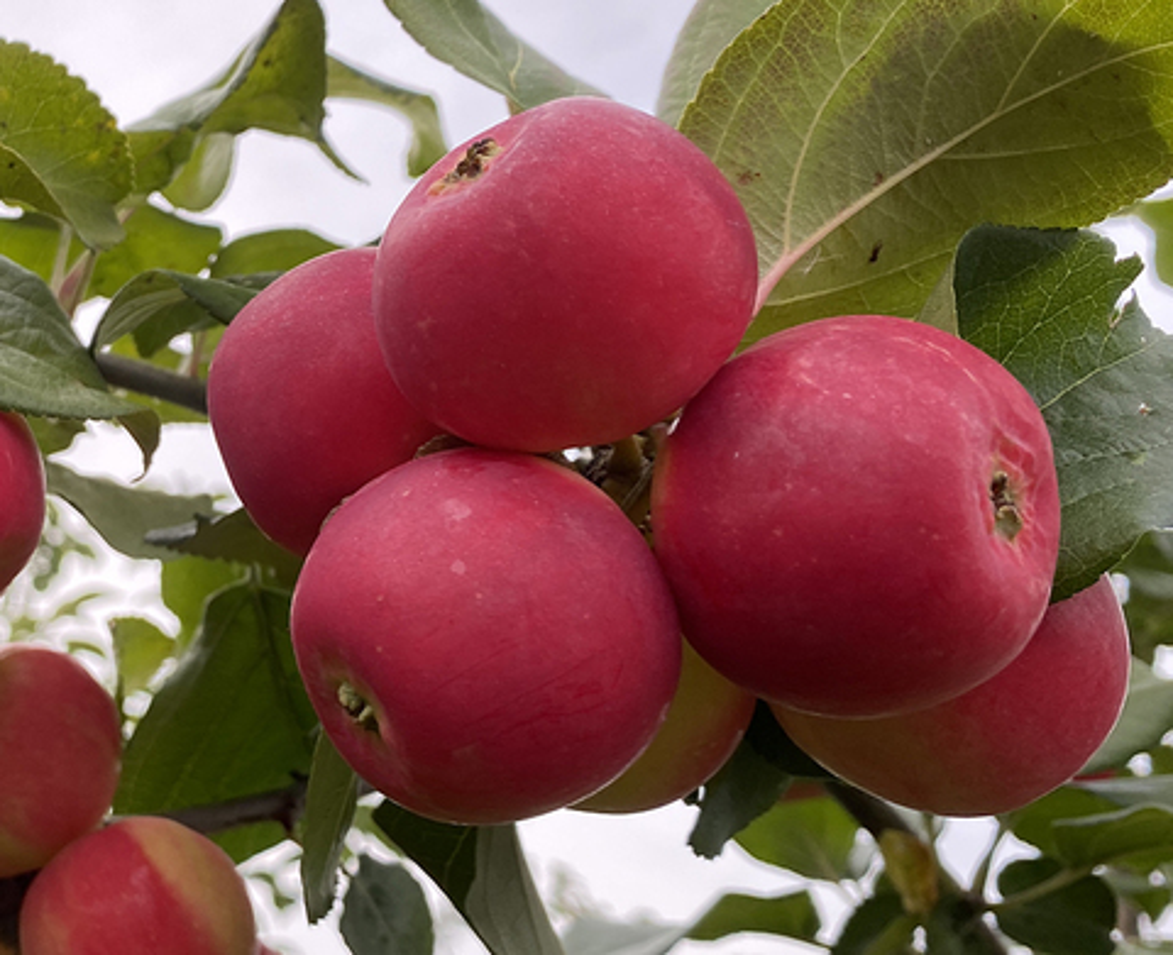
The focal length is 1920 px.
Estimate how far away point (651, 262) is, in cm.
27.8
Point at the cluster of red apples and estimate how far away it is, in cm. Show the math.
Location: (751, 516)
Endpoints: (223, 340), (1118, 692)
Apparent size = √((1118 − 223)² + (692 − 340)²) = 962 px
Actual size ≈ 13.9 cm
Distance from the camera = focal length × actual size ÷ apparent size = 1920 × 13.9 ÷ 962 = 27.7 cm
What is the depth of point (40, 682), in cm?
40.4
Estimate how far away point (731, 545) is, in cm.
27.3
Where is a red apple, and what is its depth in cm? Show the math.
Location: (858, 516)
Endpoints: (663, 565), (1054, 467)
Apparent size = √((1054 − 663)² + (565 − 467)²) = 403 px
Actual size ≈ 5.7 cm
Distance from the camera = focal length × actual size ÷ apparent size = 1920 × 5.7 ÷ 403 = 27.2 cm
